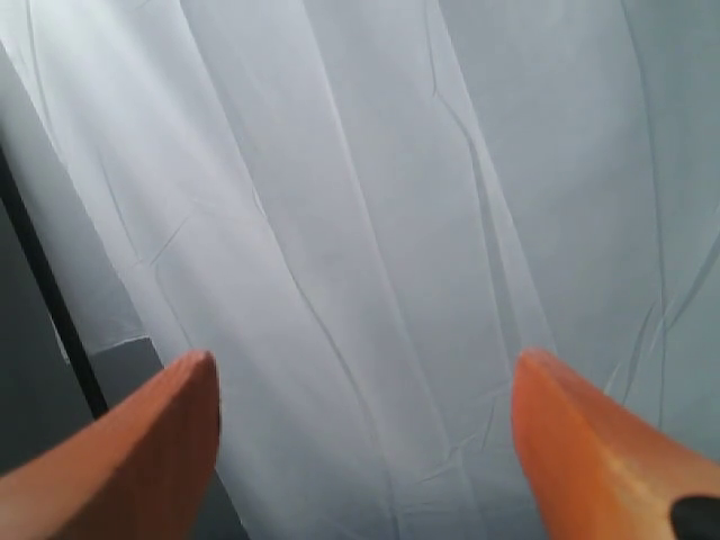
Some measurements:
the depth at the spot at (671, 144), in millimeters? Maybe 592 mm.
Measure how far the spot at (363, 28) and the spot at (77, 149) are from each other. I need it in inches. 14.0 in
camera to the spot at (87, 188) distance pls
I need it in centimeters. 65.5 cm, roughly.
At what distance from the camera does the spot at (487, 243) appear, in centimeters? About 63.2 cm.
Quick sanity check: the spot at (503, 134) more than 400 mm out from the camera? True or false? True
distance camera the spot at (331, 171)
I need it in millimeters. About 624 mm.
